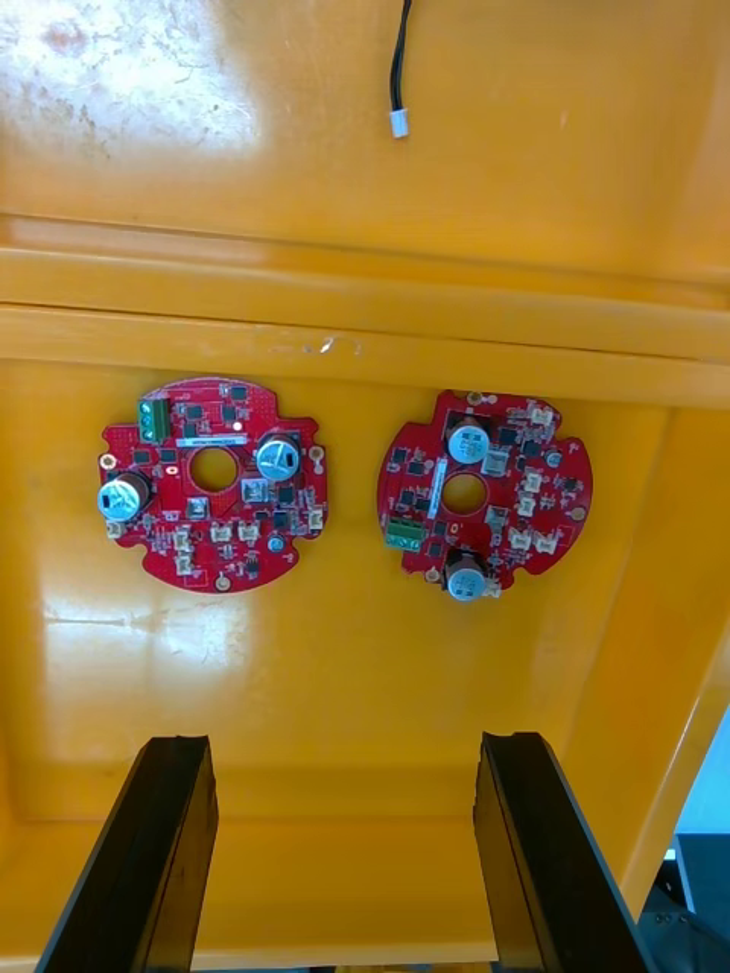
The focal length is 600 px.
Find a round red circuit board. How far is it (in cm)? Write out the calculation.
Location: (533, 497)
Opposite edges: (377, 490), (588, 505)
Span in pixels = √((588 − 377)² + (505 − 490)²) = 212 px
Actual span ≈ 9.0 cm
Distance = focal length × actual span ÷ span in pixels = 600 × 9.0 ÷ 212 = 25.5 cm
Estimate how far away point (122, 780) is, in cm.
32.0
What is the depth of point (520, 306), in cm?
17.2
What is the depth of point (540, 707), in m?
0.320
